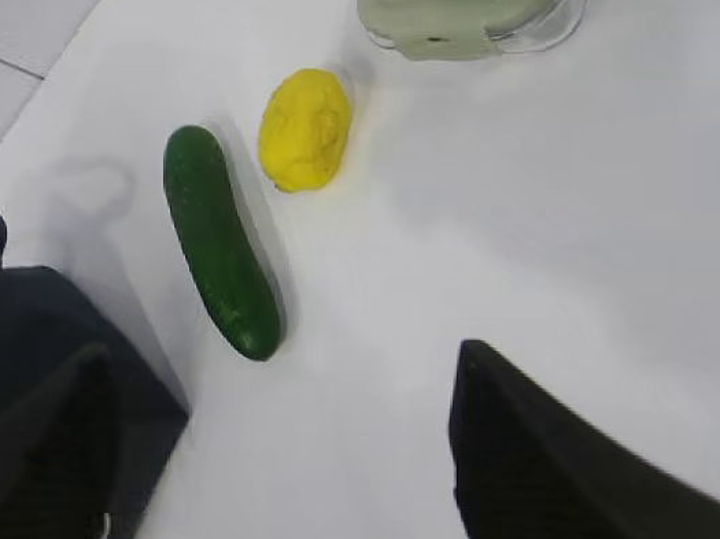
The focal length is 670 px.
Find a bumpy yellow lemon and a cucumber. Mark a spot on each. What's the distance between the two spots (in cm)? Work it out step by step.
Bumpy yellow lemon: pixel (307, 117), depth ~ 35.4 cm
Cucumber: pixel (235, 291), depth ~ 37.2 cm
Gap across the image ~ 10.1 cm
Depth gap = 37.2 - 35.4 = 1.8 cm
Straight-line distance = sqrt(gap across the image**2 + depth gap**2) = sqrt(10.1**2 + 1.8**2) = 10.3 cm
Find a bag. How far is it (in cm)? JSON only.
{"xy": [13, 432], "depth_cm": 8.7}
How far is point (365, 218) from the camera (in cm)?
36.1
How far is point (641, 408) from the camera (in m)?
0.255
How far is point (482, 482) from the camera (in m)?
0.103
